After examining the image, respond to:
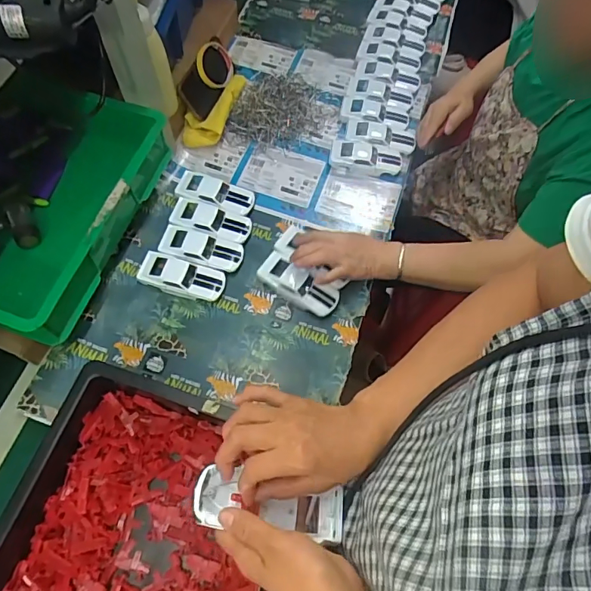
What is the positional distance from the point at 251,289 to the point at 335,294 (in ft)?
0.44

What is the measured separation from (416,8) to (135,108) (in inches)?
28.05

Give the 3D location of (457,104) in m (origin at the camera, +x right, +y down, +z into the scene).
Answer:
(0.291, -0.344, 0.816)

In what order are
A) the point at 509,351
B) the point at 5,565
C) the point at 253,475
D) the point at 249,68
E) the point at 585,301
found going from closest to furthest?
the point at 585,301 < the point at 509,351 < the point at 253,475 < the point at 5,565 < the point at 249,68

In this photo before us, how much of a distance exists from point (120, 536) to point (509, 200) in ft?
2.48

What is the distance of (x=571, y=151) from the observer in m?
0.62

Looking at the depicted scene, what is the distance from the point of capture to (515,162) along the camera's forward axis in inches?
28.83

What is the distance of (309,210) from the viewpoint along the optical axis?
31.65 inches

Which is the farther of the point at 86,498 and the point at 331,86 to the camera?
the point at 331,86

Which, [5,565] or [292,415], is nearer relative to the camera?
[292,415]

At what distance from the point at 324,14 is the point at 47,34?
2.583 ft

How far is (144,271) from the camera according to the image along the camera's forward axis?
2.307 ft

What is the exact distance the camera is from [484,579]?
204 mm

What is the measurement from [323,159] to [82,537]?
698 mm

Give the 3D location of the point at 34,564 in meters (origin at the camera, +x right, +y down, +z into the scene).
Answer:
(-0.295, 0.303, 0.531)

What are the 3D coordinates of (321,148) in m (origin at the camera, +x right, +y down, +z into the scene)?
(0.050, -0.280, 0.867)

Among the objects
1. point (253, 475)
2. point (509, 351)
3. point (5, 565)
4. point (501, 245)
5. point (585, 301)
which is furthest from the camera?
point (501, 245)

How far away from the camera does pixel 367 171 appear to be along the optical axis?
84.1 cm

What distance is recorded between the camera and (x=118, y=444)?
1.934 ft

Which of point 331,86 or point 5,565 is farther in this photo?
point 331,86

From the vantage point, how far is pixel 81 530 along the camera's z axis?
0.55 meters

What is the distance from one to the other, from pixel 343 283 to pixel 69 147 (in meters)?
0.49

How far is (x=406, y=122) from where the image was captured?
2.955 ft
